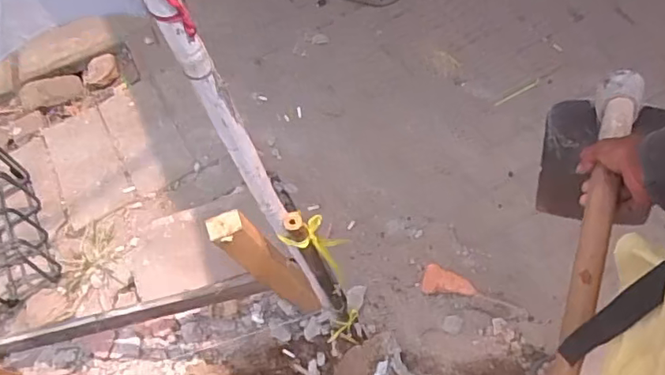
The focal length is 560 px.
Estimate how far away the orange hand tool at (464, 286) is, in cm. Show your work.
Edge pixels: (420, 284), (529, 315)
True size parallel to the image plane ≈ 27.1 cm
Size in the image = √((529 - 420)² + (315 - 284)²) = 113 px
Distance = focal length × true size / size in the image = 560 × 27.1 / 113 = 134.3 cm
